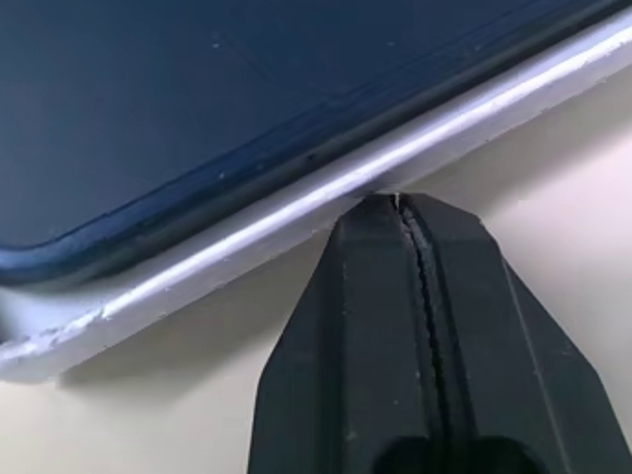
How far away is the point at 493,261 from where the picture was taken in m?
0.07

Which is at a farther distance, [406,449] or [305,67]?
[305,67]

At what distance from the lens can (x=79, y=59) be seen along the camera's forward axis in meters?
0.09

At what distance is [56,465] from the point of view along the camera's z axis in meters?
0.10

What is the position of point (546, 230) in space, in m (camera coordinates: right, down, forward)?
(0.036, -0.001, 0.114)

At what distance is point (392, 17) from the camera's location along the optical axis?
0.309 ft

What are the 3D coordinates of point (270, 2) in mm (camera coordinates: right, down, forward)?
(-6, -31, 94)

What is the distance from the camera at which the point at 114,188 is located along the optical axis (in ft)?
0.29

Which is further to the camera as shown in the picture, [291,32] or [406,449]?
[291,32]

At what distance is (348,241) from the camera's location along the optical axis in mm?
77

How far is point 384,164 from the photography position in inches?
3.61

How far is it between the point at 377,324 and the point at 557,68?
50 mm

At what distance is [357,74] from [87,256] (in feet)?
0.13

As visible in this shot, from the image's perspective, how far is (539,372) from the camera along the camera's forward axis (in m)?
0.07

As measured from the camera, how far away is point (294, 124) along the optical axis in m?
0.09

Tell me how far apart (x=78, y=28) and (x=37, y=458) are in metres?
0.06

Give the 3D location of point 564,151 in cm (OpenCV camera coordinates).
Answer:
(4.1, -1.4, 11.7)

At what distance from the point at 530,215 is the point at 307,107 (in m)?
0.04

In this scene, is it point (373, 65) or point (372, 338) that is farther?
point (373, 65)

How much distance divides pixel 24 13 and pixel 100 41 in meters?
0.01
